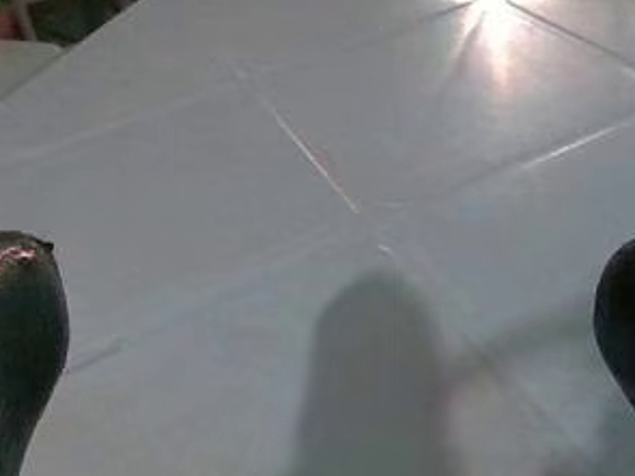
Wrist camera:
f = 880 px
Q1. is point (491, 173) nearer to camera compared to point (547, 54)
A1. yes

Q2. camera to point (558, 134) distance pls
A2. 0.27 m

Q3. Which sits closer to the camera, point (446, 87) or point (300, 18), in this frame?
A3. point (446, 87)

